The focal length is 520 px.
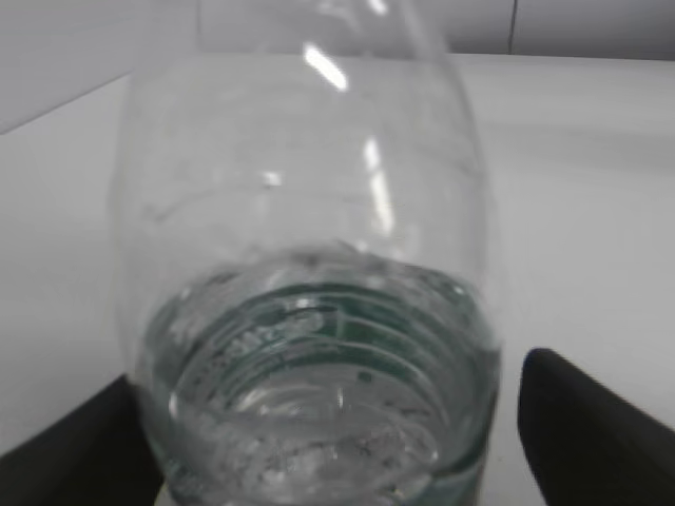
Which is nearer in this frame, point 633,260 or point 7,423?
point 7,423

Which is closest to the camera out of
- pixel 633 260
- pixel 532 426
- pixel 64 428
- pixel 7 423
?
pixel 64 428

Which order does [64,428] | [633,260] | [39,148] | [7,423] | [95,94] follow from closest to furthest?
[64,428], [7,423], [633,260], [39,148], [95,94]

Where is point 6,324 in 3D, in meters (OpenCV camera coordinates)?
(-0.132, 0.035, 0.210)

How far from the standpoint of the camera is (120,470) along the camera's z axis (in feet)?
0.301

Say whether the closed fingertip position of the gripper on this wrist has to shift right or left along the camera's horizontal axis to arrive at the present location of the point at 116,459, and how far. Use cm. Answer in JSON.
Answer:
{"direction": "left", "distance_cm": 4.1}

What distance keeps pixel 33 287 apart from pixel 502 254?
213 mm

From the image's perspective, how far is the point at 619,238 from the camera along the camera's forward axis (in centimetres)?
26.0

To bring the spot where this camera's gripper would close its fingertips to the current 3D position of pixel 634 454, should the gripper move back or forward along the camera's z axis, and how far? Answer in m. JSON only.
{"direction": "back", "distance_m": 0.043}

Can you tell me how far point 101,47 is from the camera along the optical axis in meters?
0.520

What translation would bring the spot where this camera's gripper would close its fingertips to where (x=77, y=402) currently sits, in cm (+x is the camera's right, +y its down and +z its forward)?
(-9.1, 2.1, 5.8)

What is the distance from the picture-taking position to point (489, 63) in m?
0.534

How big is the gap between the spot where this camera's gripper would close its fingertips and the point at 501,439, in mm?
70

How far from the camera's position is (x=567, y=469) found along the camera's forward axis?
0.318 ft

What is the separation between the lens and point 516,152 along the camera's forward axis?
0.345 m

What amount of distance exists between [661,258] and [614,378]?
9.2cm

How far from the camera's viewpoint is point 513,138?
1.201 ft

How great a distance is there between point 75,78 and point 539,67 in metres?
0.442

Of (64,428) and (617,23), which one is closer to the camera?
(64,428)

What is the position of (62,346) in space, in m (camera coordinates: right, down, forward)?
(-0.105, 0.042, 0.200)

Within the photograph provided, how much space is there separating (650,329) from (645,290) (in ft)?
0.087

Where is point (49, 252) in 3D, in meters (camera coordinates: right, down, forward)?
(-0.139, 0.008, 0.253)

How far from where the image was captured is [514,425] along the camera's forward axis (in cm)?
16.7

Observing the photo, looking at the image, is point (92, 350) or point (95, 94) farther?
point (95, 94)

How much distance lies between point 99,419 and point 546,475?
0.086 m

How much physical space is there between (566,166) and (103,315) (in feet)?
0.913

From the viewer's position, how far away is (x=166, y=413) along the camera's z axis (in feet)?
0.364
